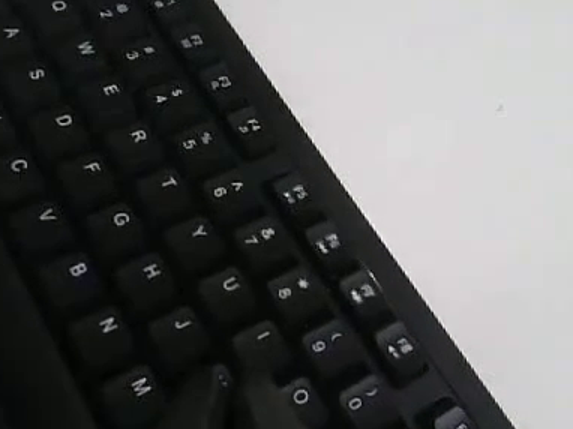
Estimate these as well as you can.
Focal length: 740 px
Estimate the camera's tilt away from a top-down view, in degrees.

35

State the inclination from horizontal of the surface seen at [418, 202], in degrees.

0

